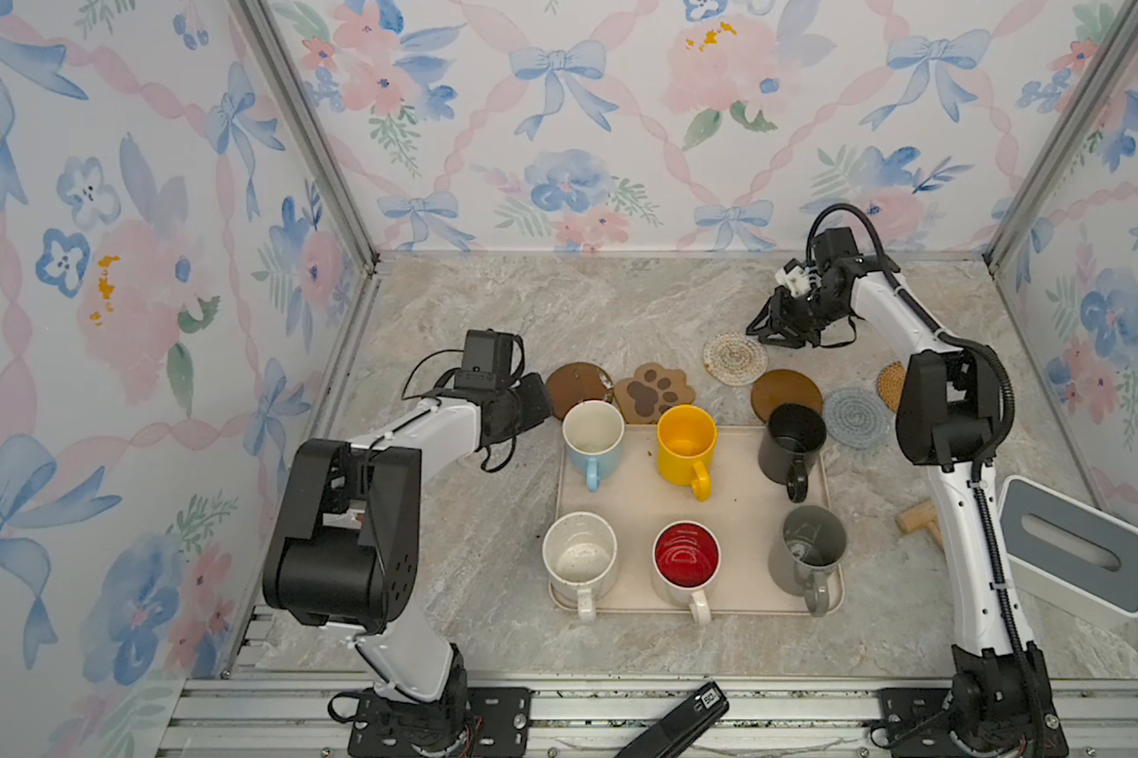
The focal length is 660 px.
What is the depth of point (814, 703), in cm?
77.3
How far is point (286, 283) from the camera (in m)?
1.011
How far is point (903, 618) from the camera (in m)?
0.834
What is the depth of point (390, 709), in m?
0.651
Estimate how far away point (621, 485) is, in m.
0.951
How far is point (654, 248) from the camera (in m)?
1.250
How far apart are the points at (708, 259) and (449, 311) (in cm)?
47.6
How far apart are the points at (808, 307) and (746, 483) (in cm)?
27.7
